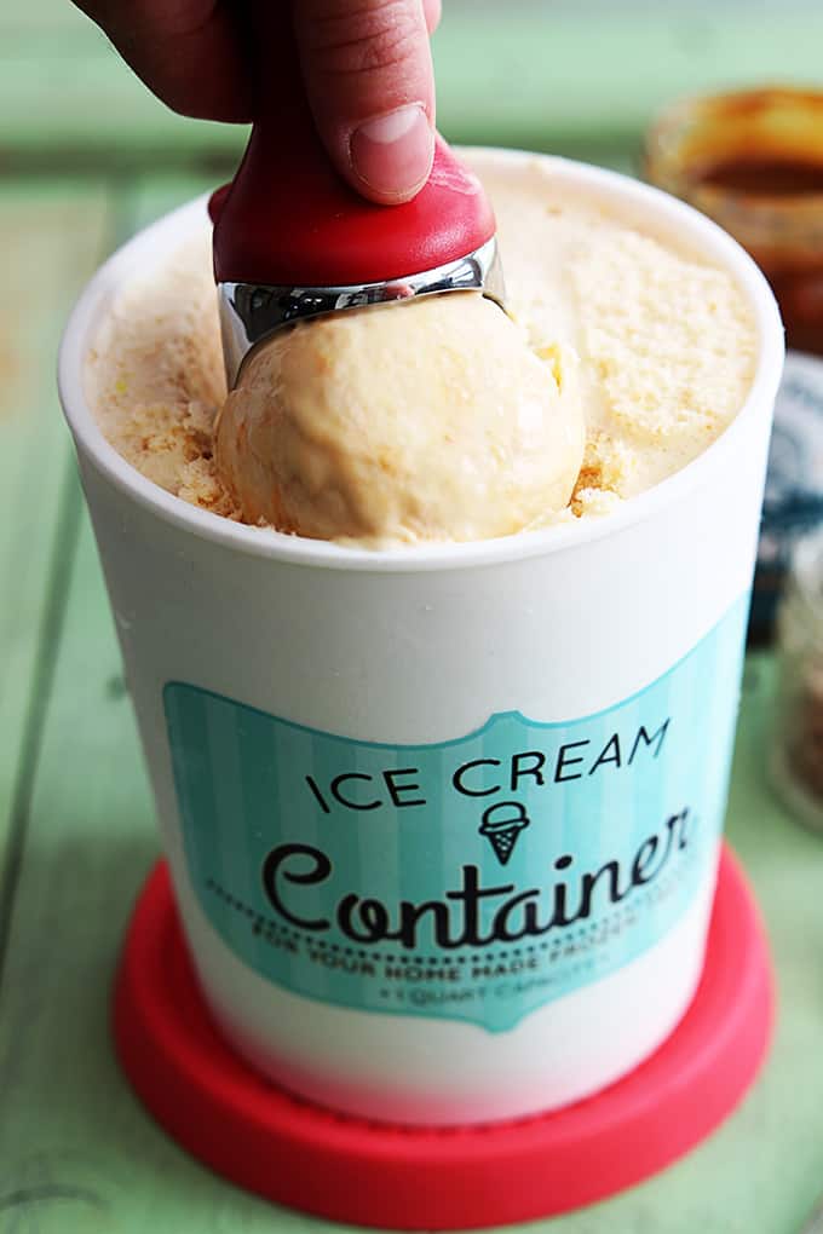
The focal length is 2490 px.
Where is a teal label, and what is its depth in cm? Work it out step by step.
Pixel: (455, 845)
Edge pixels: (194, 874), (721, 809)
Size in pixels = √((721 - 194)² + (874 - 809)²) = 531 px
True size ≈ 9.0 cm
Depth = focal length × true size / size in pixels = 2490 × 9.0 / 531 = 42.2 cm
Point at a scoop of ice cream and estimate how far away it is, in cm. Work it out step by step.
Pixel: (403, 426)
Edge pixels: (216, 436), (581, 416)
Size in pixels = √((581 - 216)² + (436 - 416)²) = 366 px
True size ≈ 5.5 cm
Depth = focal length × true size / size in pixels = 2490 × 5.5 / 366 = 37.4 cm
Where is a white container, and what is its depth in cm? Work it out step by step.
Pixel: (444, 760)
Edge pixels: (437, 1123), (511, 153)
Size in pixels = √((511 - 437)² + (1123 - 153)²) = 973 px
True size ≈ 16.0 cm
Depth = focal length × true size / size in pixels = 2490 × 16.0 / 973 = 40.9 cm
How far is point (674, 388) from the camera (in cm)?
40.2
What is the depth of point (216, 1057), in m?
0.475
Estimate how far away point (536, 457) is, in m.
0.379
